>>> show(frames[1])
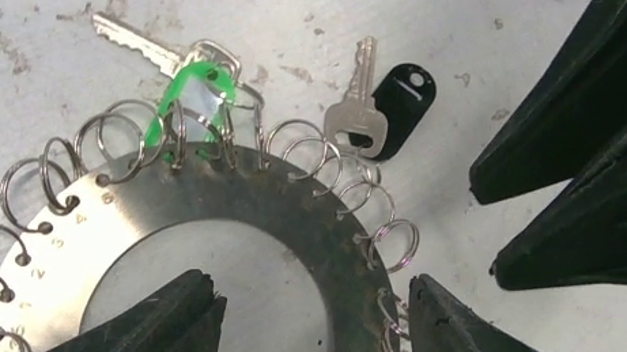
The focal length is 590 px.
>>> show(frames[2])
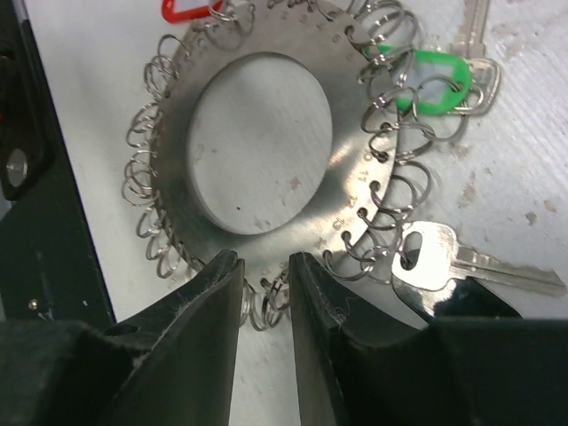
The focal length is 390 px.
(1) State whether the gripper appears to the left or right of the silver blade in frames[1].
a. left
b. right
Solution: b
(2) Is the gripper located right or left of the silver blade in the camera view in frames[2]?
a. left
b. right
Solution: a
